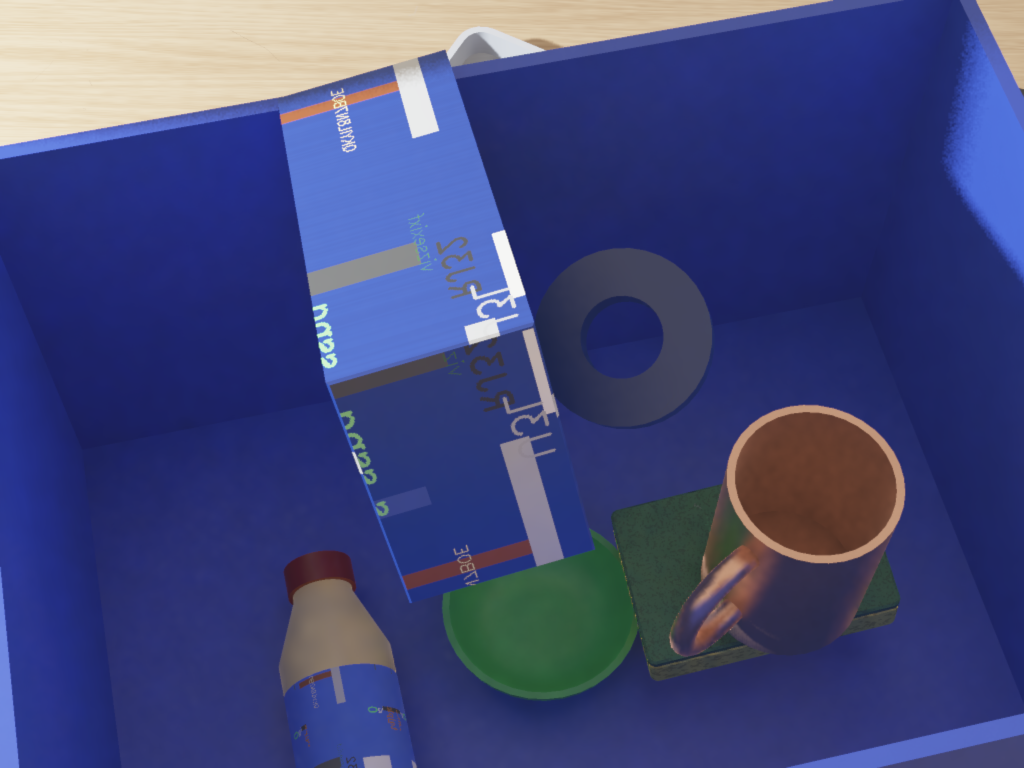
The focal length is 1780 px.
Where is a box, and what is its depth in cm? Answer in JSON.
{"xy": [428, 330], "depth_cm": 55.3}
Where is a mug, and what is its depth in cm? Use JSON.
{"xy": [802, 507], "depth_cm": 73.9}
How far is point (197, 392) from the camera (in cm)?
82.4
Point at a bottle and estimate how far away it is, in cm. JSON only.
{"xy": [339, 673], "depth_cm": 73.4}
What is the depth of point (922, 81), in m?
0.749
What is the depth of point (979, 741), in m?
0.545
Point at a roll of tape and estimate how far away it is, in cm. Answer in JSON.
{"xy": [602, 290], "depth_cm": 68.5}
